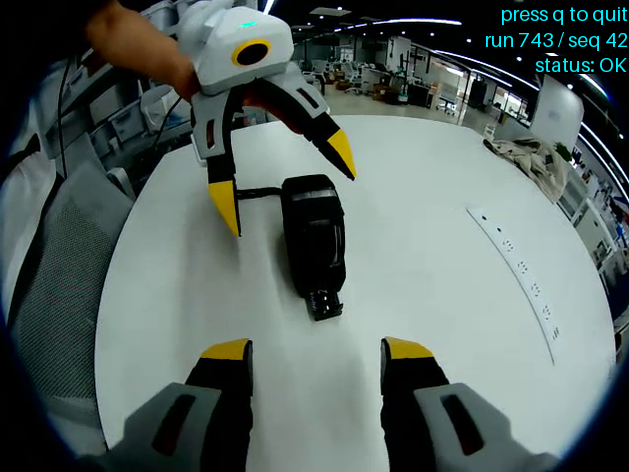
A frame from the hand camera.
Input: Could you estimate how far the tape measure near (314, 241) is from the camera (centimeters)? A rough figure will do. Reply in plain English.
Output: About 14 centimetres.
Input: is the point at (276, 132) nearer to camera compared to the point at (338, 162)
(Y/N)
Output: N
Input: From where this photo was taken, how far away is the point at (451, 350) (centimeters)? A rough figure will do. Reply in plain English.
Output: 14 centimetres or so.
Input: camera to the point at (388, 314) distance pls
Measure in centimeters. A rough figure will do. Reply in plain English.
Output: 17 centimetres.
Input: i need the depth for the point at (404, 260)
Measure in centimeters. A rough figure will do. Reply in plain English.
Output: I'd say 21 centimetres.
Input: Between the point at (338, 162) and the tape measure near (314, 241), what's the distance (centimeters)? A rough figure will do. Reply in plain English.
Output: approx 9 centimetres
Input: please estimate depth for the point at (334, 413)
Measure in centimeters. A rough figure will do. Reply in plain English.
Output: 12 centimetres.
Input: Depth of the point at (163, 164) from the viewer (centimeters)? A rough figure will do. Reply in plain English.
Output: 39 centimetres.
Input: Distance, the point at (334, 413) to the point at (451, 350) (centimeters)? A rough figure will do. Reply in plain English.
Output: Close to 12 centimetres.
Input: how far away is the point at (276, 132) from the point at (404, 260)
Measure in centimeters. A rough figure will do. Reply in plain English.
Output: My estimate is 41 centimetres.
